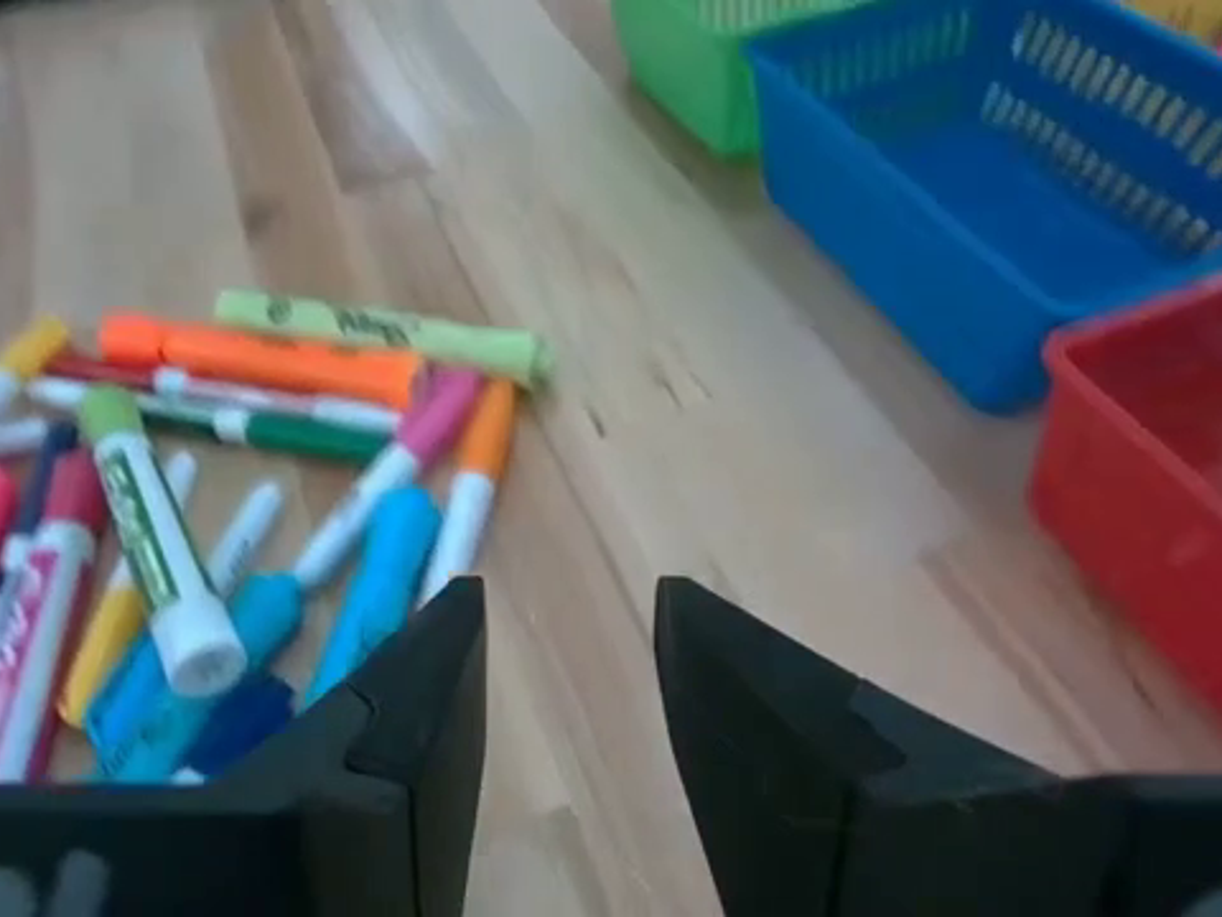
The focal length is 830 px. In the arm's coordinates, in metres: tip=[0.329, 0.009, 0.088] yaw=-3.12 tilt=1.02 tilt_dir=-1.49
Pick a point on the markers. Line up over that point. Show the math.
Markers: pixel (161, 546)
Going straight down, the gripper lands at: (579, 821)
Offset right in the image ~ -0.104 m
Offset up in the image ~ 0.061 m
Image right, in the arm's axes = (cos(yaw), sin(yaw)) = (cos(-3.12), sin(-3.12)) = (-1.000, -0.022)
Image up, in the arm's axes = (-sin(yaw), cos(yaw)) = (0.022, -1.000)
Move = offset right * image right + offset up * image up = -0.104 * (-1.000, -0.022) + 0.061 * (0.022, -1.000) = (0.105, -0.059) m
Target = tip + move = (0.329, 0.009) + (0.105, -0.059) = (0.434, -0.050) m
Distance to move = sqrt(0.105**2 + (-0.059)**2) = 0.120 m
Lined up to begin with (within 0.02 m)? 0.120 >= 0.02, so no
